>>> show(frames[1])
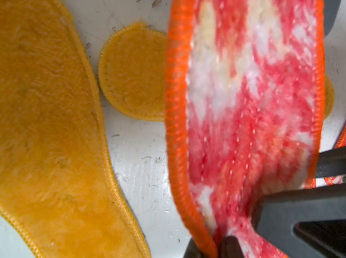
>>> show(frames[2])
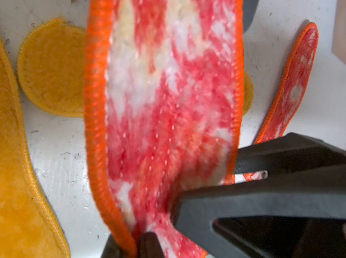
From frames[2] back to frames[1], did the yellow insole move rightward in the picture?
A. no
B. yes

B. yes

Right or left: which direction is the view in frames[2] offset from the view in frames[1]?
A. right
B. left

A. right

